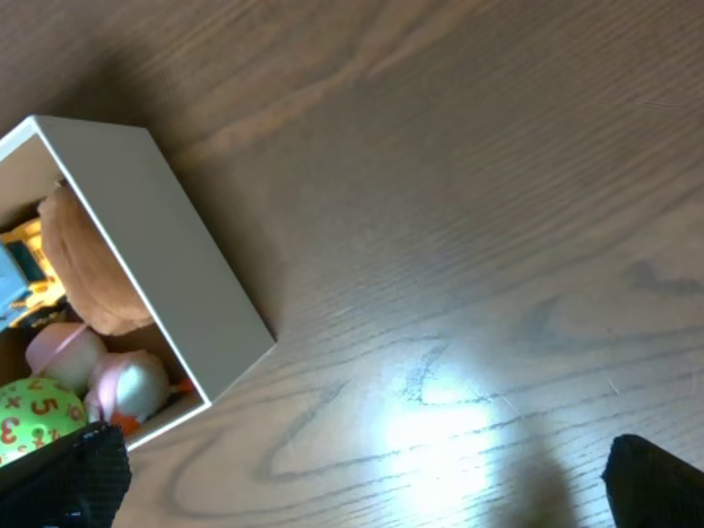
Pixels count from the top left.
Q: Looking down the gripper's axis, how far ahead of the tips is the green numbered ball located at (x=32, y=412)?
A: approximately 18.9cm
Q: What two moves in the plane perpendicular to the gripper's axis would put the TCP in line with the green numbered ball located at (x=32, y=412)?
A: 21.4cm to the left / 14.1cm down
